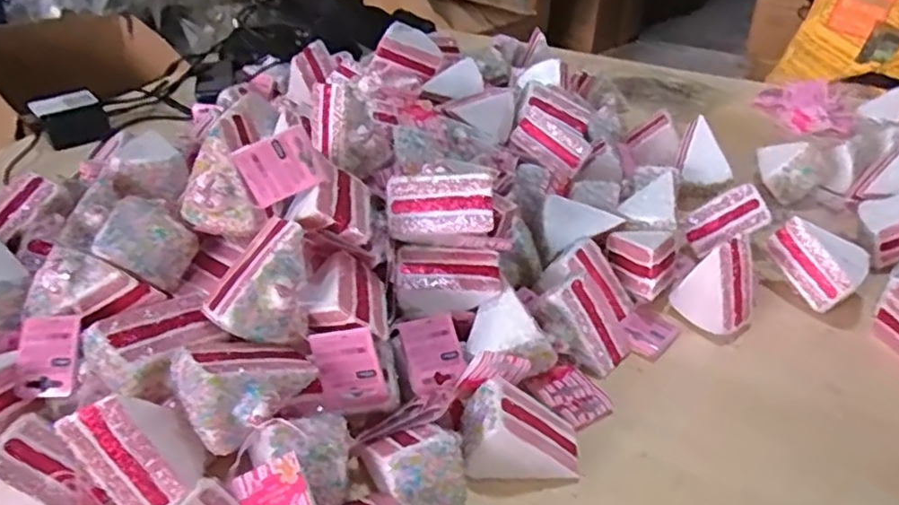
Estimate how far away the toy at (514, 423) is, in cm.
49.2
